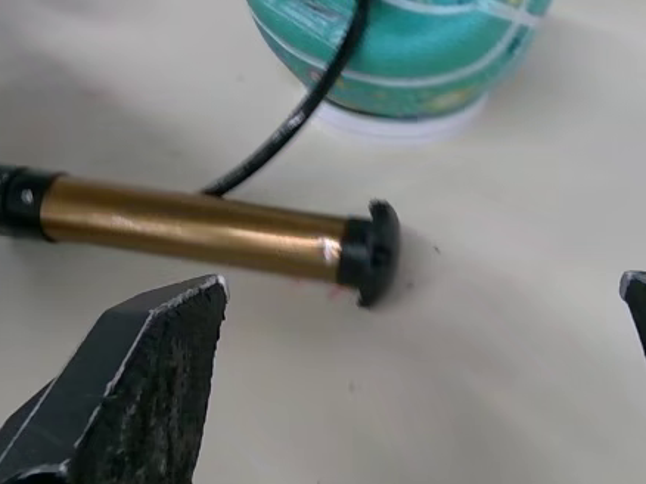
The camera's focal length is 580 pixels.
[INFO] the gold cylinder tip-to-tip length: 0.130 m
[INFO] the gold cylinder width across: 0.028 m
